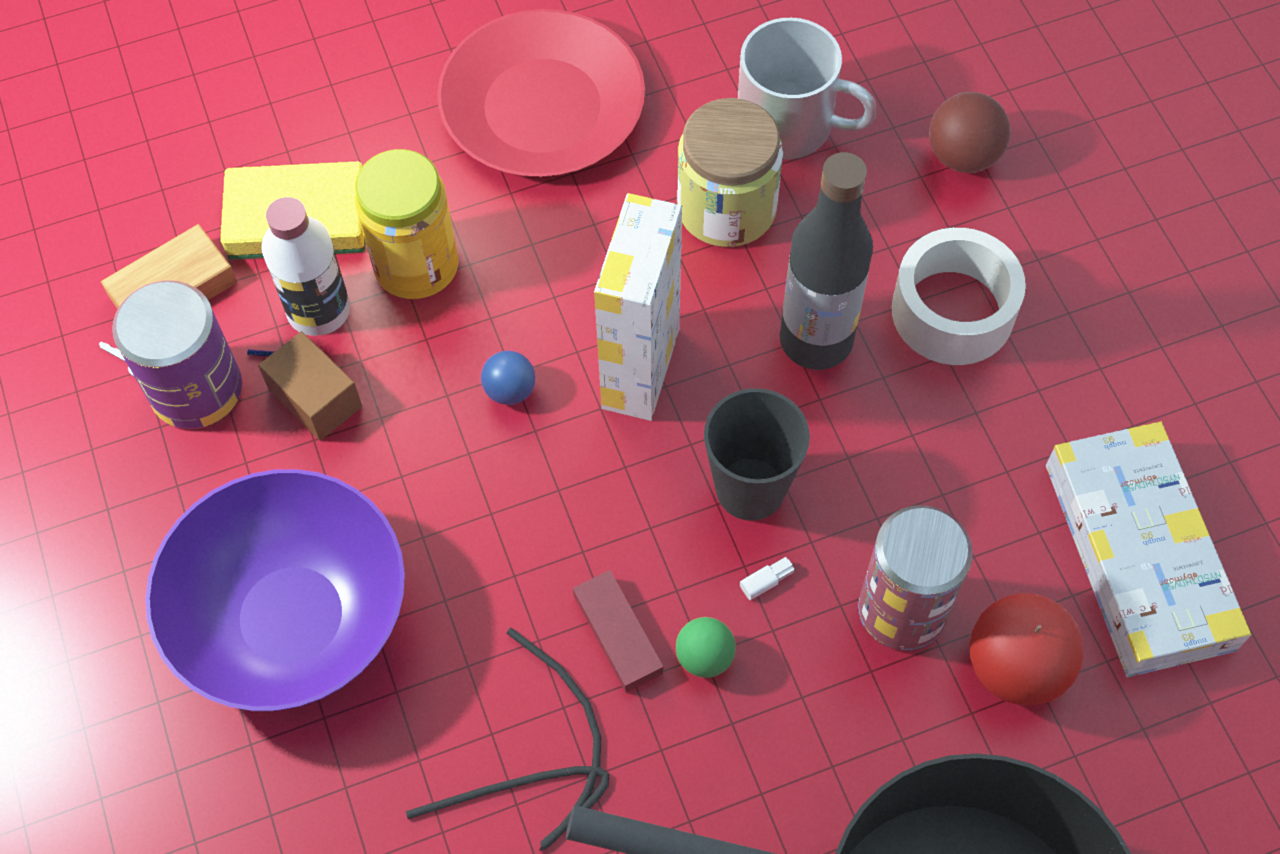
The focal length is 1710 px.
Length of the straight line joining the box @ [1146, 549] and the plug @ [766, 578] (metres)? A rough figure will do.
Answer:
0.3 metres.
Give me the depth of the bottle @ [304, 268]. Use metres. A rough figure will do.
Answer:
1.3 metres.
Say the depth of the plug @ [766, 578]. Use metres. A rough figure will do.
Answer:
1.3 metres.
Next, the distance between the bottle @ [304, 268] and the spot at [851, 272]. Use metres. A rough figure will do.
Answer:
0.4 metres.
